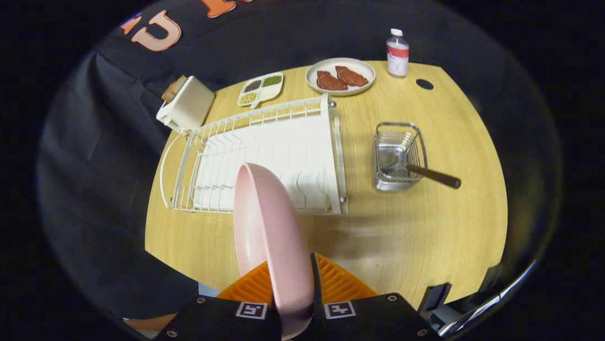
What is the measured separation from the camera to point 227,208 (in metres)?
0.37

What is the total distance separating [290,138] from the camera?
39.0 cm

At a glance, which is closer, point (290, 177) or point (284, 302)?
point (284, 302)

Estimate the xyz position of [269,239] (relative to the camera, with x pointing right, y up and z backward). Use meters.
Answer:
(-0.017, -0.041, -0.086)

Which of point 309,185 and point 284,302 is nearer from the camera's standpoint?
point 284,302

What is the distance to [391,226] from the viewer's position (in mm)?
263

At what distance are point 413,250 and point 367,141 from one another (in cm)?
25.2

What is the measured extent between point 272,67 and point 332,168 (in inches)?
23.98

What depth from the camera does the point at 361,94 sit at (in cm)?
40.0

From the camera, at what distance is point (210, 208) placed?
1.255ft

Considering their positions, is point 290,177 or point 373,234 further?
point 290,177

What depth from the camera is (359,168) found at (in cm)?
32.3

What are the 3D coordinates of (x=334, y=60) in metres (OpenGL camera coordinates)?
(0.101, 0.394, -0.456)

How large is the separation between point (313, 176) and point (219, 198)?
226mm

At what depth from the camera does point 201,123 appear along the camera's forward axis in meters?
0.52

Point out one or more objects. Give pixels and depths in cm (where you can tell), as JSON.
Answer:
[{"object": "divided dish", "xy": [261, 88], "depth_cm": 49.8}, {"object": "small wire basket", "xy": [398, 154]}, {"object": "cream-coloured toaster", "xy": [186, 104], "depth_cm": 45.2}, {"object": "small clear bottle", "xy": [397, 52]}, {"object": "dish rack", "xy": [269, 159], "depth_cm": 38.4}, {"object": "spoon", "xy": [417, 168]}]

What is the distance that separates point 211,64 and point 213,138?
45.3 cm

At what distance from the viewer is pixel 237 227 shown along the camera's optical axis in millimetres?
226
